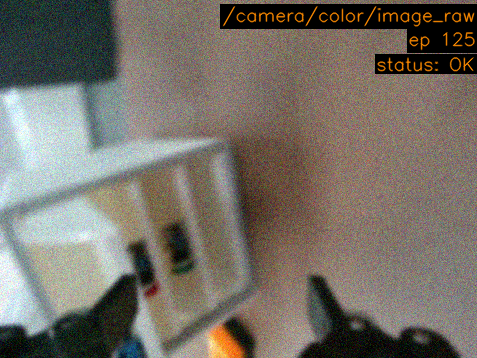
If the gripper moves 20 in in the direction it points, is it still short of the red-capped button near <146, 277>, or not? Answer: No
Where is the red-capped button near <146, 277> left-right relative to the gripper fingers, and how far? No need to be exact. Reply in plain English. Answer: 5 in to the left, approximately.
